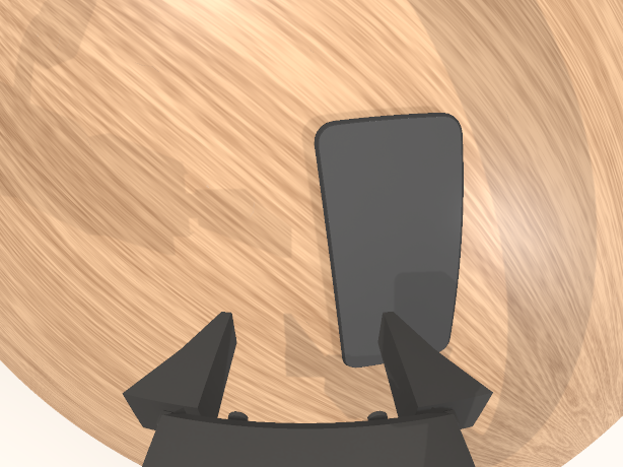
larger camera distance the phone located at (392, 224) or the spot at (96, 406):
The spot at (96, 406)
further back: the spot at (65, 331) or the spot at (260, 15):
The spot at (65, 331)
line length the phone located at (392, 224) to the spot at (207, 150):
3.9in
